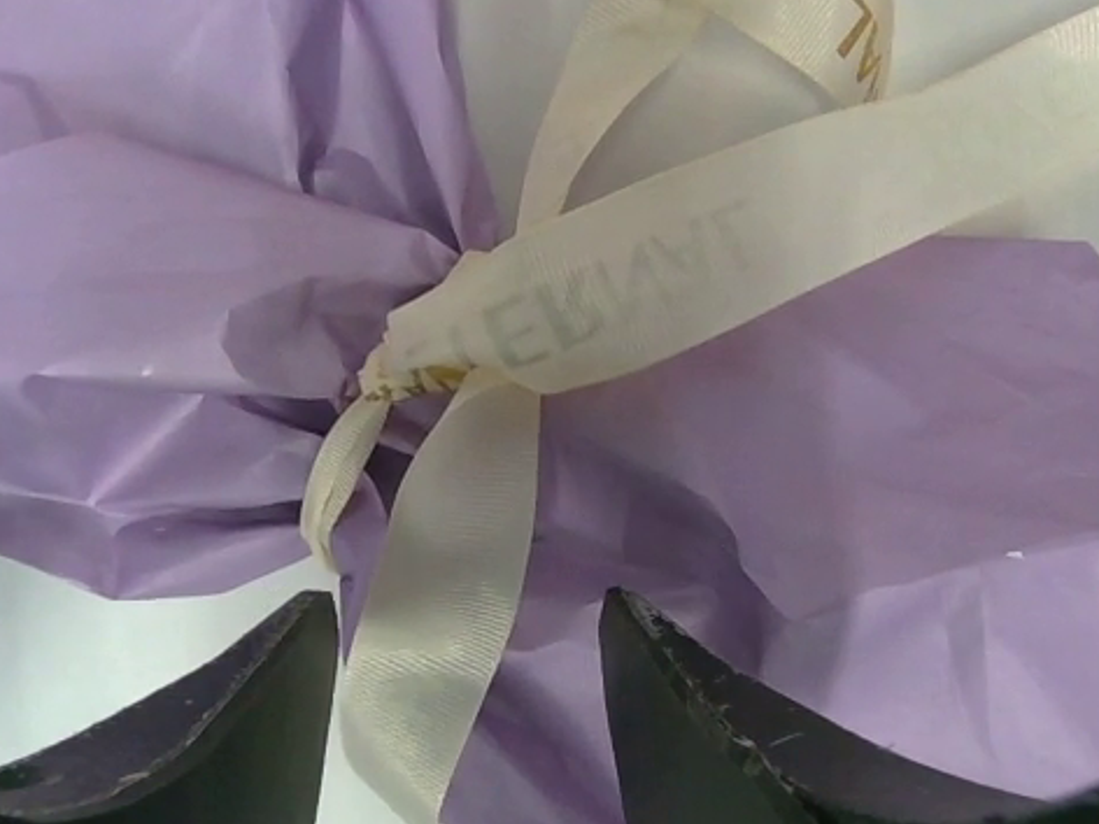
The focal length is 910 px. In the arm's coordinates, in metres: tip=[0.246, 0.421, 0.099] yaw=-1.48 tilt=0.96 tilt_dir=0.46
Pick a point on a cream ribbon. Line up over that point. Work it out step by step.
Cream ribbon: pixel (606, 287)
Spot straight below the gripper: (474, 597)
Gap right in the picture: about 0.017 m
Gap up in the picture: about 0.053 m
Picture right, in the arm's axes = (cos(yaw), sin(yaw)) = (cos(-1.48), sin(-1.48)) = (0.091, -0.996)
Picture up, in the arm's axes = (-sin(yaw), cos(yaw)) = (0.996, 0.091)
Move = gap right * picture right + gap up * picture up = 0.017 * (0.091, -0.996) + 0.053 * (0.996, 0.091) = (0.054, -0.012) m
Goal = tip + move = (0.246, 0.421) + (0.054, -0.012) = (0.300, 0.409) m
Length of the move = sqrt(0.054^2 + (-0.012)^2) = 0.055 m
Lined up before the move (within 0.02 m)? 0.055 >= 0.02, so no
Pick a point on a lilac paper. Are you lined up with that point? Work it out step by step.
Lilac paper: pixel (78, 222)
Spot straight below the gripper: (474, 597)
Gap right in the picture: about -0.083 m
Gap up in the picture: about 0.071 m
Picture right, in the arm's axes = (cos(yaw), sin(yaw)) = (cos(-1.48), sin(-1.48)) = (0.091, -0.996)
Picture up, in the arm's axes = (-sin(yaw), cos(yaw)) = (0.996, 0.091)
Move = gap right * picture right + gap up * picture up = -0.083 * (0.091, -0.996) + 0.071 * (0.996, 0.091) = (0.063, 0.089) m
Goal = tip + move = (0.246, 0.421) + (0.063, 0.089) = (0.309, 0.510) m
Length of the move = sqrt(0.063^2 + 0.089^2) = 0.109 m
Lined up (within 0.02 m)? 0.109 >= 0.02, so no
